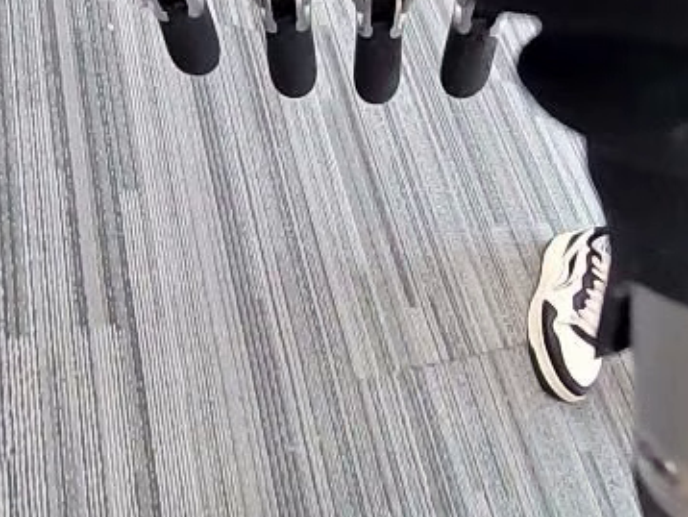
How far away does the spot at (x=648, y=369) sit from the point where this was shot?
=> Approx. 0.067 m.
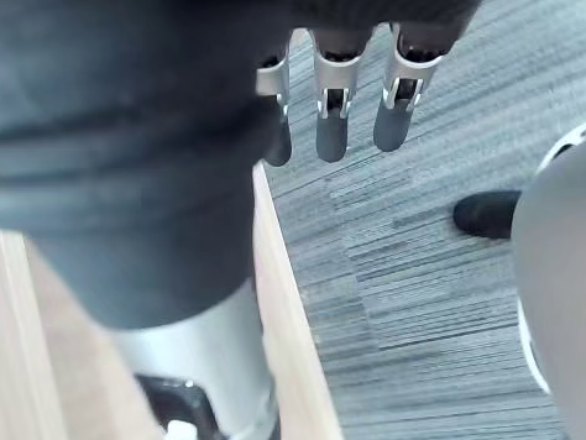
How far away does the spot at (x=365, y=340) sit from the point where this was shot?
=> Approx. 0.628 m.
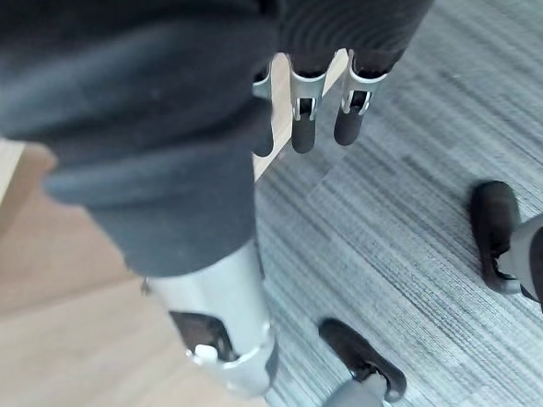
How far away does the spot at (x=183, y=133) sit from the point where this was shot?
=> Approx. 0.036 m.
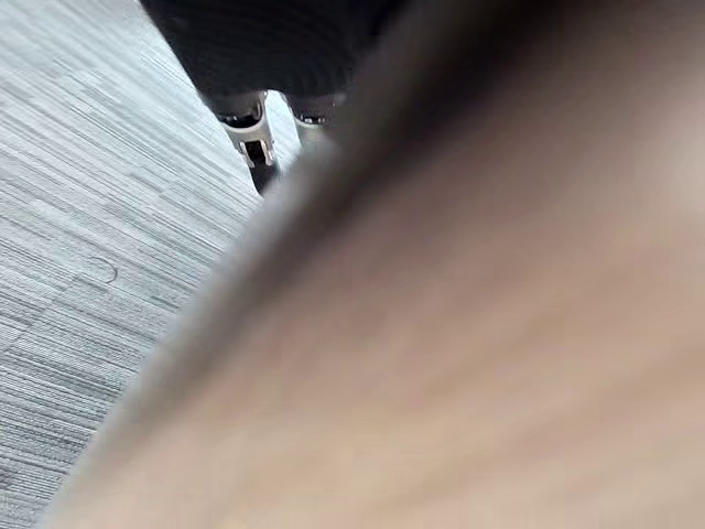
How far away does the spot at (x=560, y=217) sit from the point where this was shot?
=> Approx. 0.061 m.
